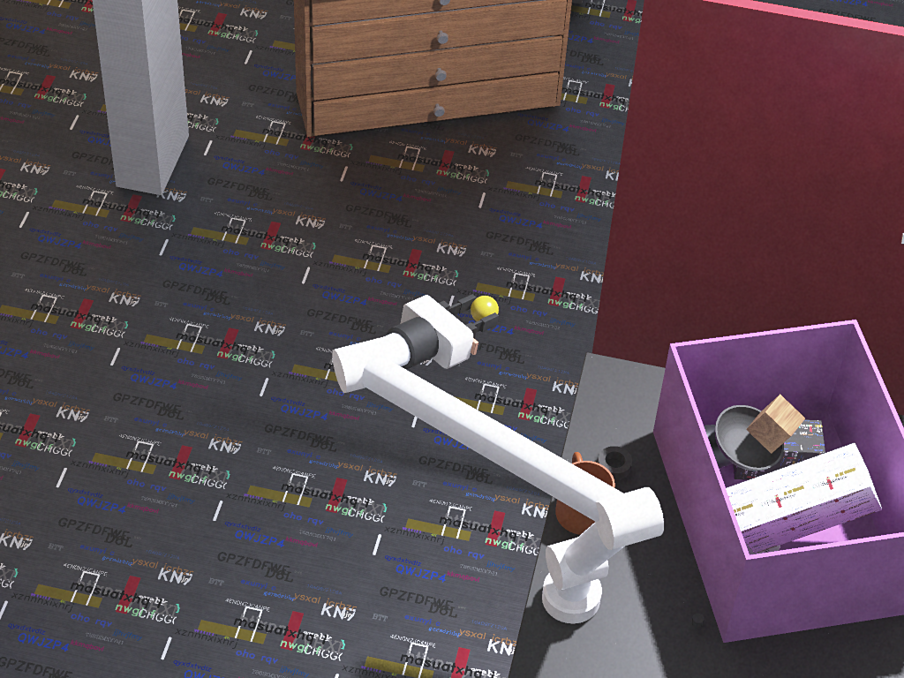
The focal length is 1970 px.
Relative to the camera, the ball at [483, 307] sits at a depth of 2.99 metres.
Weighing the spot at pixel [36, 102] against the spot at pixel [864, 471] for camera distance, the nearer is the spot at pixel [864, 471].
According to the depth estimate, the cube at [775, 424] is 2.91 metres from the camera.
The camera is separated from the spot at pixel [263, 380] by 4.31 metres.
